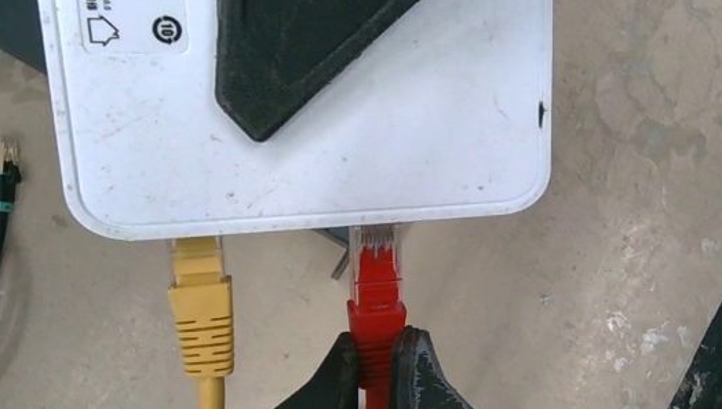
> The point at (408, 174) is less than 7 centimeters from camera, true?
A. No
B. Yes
A
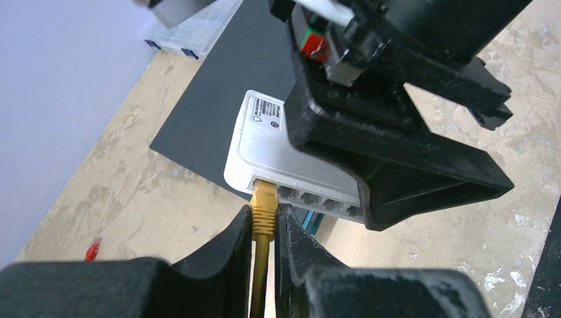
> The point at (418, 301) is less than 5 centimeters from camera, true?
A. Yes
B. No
A
